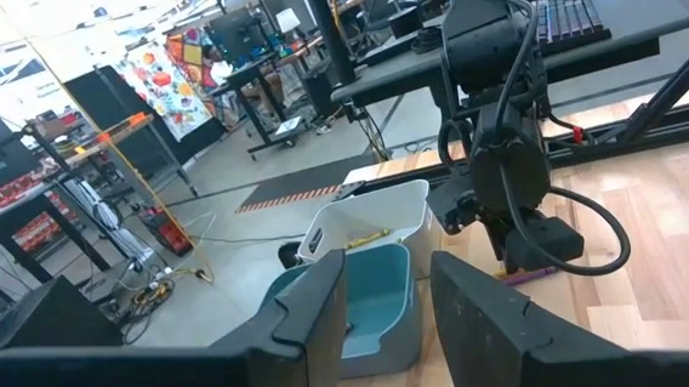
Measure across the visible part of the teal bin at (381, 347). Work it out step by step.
Real span: about 15.1 cm
Edges: (380, 374), (385, 246)
Apparent span = sqrt((385 - 380)^2 + (374 - 246)^2) = 128 px
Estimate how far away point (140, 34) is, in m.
4.89
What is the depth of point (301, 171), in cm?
366.1
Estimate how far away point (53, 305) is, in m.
2.08
